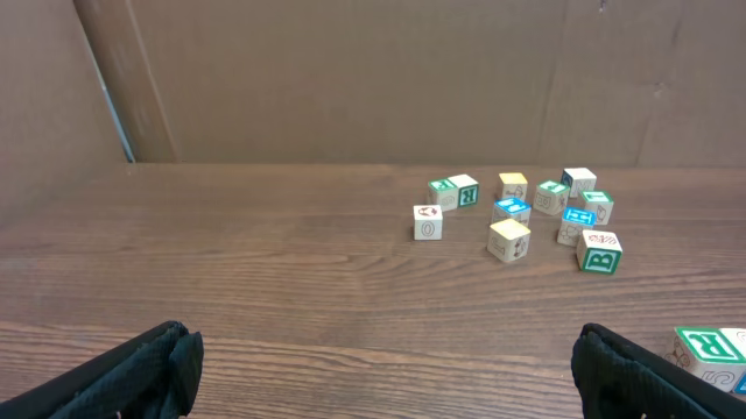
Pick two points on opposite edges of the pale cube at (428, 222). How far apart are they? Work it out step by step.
True size: about 3.8 cm
Endpoints: (428, 205), (428, 239)
Size in the image = 239 - 205 = 34 px
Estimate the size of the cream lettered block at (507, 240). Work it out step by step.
True size: about 4.6 cm
Endpoints: (505, 261), (511, 219)
Size in the image = sqrt((511 - 505)^2 + (261 - 219)^2) = 42 px
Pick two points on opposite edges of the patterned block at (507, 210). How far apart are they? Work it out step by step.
True size: about 3.9 cm
Endpoints: (494, 209), (530, 212)
Size in the image = sqrt((530 - 494)^2 + (212 - 209)^2) = 36 px
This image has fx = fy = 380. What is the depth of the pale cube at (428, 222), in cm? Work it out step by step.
Distance = focal length * true size / size in the image = 380 * 3.8 / 34 = 42.5 cm
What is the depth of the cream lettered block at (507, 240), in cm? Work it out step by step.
Distance = focal length * true size / size in the image = 380 * 4.6 / 42 = 41.6 cm
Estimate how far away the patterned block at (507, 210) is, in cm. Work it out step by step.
Distance = focal length * true size / size in the image = 380 * 3.9 / 36 = 41.2 cm
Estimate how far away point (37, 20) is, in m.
0.560
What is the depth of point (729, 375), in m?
0.245
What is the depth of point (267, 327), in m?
0.328
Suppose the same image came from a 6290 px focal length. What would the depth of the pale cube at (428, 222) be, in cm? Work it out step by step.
Distance = focal length * true size / size in the image = 6290 * 3.8 / 34 = 703.0 cm
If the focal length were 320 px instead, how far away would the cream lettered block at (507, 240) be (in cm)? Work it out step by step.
Distance = focal length * true size / size in the image = 320 * 4.6 / 42 = 35.0 cm
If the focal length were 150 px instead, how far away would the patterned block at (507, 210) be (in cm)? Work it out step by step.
Distance = focal length * true size / size in the image = 150 * 3.9 / 36 = 16.2 cm
